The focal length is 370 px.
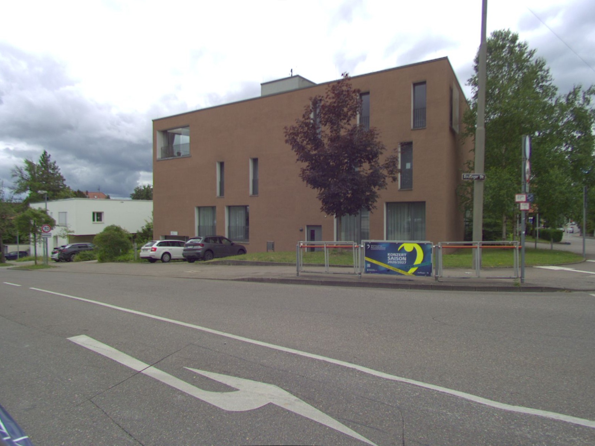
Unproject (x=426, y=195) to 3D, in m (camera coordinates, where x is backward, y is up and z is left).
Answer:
(-19.94, 1.42, -6.81)

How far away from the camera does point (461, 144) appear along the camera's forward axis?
80.4 ft

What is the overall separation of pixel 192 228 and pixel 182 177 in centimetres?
408

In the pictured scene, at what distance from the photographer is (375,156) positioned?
55.7ft

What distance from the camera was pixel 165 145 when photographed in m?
31.0

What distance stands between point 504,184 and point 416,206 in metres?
4.31

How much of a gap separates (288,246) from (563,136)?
53.3 feet

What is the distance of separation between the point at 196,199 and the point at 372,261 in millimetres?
20678

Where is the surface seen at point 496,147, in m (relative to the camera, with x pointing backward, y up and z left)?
(-19.75, 3.82, -10.38)

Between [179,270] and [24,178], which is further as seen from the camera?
[24,178]

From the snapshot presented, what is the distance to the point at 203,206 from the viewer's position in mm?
28188

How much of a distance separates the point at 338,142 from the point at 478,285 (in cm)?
830

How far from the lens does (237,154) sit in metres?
26.4

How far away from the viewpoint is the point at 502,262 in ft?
45.4

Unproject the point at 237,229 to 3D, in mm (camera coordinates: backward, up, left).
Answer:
(-27176, -433, 4446)

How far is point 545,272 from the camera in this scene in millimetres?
11838

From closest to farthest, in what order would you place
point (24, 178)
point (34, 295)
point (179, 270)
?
point (34, 295), point (179, 270), point (24, 178)

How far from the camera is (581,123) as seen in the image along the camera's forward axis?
19255mm

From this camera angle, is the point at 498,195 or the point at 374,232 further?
the point at 374,232

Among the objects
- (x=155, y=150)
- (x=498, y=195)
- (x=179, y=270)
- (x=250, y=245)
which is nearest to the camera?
(x=179, y=270)

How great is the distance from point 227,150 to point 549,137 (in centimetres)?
1967

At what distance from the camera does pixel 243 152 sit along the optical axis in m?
26.1

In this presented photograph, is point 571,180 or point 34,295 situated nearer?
point 34,295
